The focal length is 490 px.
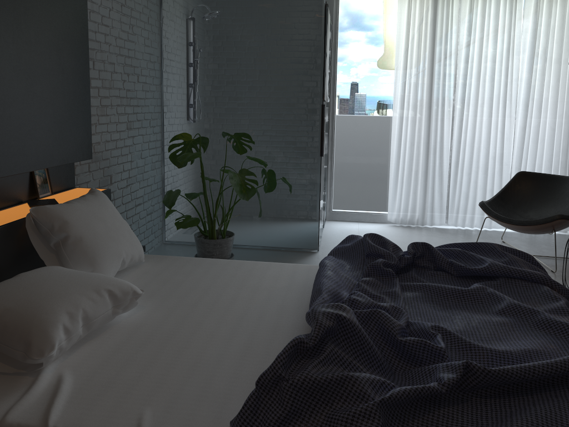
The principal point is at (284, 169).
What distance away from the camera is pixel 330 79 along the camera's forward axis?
522 cm

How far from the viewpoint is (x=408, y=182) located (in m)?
5.17

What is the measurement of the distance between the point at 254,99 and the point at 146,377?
9.67 ft

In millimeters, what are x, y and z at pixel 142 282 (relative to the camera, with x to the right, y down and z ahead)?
(-657, 520, 2272)

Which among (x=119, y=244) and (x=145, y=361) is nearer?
(x=145, y=361)

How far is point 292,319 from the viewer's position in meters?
1.91

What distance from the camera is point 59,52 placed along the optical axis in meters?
2.44

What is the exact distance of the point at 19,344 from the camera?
4.88 ft

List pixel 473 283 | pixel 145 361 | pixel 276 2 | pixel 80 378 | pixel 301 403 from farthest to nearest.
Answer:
pixel 276 2 > pixel 473 283 > pixel 145 361 > pixel 80 378 > pixel 301 403

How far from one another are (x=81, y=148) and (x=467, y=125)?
3804 mm

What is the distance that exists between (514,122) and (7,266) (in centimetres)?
465

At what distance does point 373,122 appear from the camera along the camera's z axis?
5289mm

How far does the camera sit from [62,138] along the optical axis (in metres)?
2.50

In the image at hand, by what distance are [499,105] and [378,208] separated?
1.63m

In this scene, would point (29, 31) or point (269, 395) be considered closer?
point (269, 395)

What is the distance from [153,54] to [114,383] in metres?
3.10

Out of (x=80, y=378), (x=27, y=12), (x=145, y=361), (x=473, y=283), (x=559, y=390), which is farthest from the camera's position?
(x=27, y=12)

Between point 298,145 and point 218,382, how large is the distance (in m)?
2.84

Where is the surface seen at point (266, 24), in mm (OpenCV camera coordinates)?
(-145, -1201, 4070)

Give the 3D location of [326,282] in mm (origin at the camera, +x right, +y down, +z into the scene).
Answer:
(149, 402, 1746)

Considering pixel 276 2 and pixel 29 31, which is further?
pixel 276 2

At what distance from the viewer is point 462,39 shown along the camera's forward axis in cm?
494

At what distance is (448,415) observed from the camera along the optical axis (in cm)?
126
